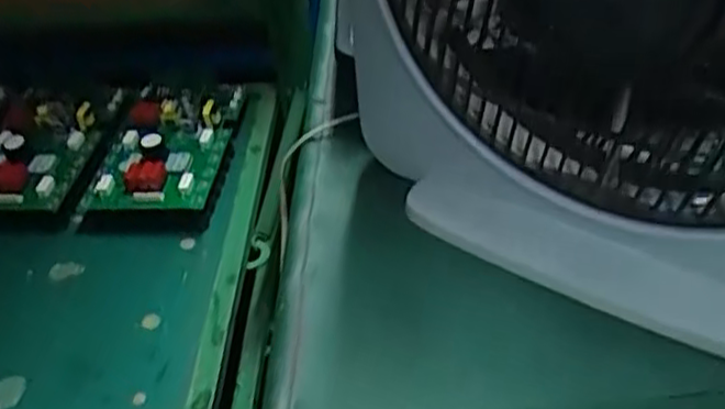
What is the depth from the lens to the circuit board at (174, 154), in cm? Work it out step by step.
Opposite edges: (78, 211), (243, 88)
True size across the line of sight ≈ 21.0 cm
Apparent size = √((243 - 78)² + (211 - 88)²) = 206 px
Focal length ≈ 770 px
Distance from the camera = focal length · true size / apparent size = 770 · 21.0 / 206 = 78.5 cm
